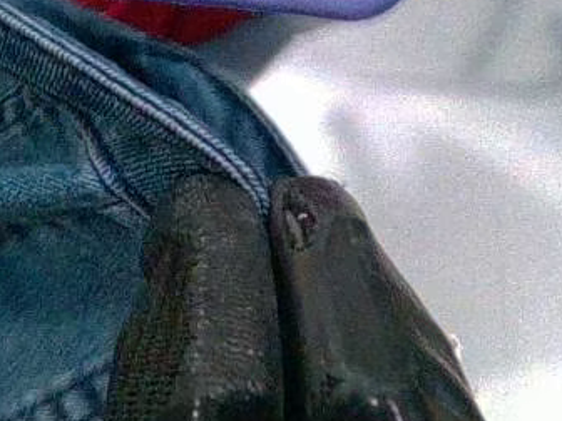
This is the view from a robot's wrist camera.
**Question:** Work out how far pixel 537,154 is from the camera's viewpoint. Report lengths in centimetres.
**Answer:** 21.6

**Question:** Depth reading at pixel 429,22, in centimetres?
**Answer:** 24.8

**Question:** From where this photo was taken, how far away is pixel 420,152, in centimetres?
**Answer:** 22.4

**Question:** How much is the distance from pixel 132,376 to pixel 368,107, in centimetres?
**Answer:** 18.5

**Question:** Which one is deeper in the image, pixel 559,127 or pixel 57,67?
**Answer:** pixel 559,127

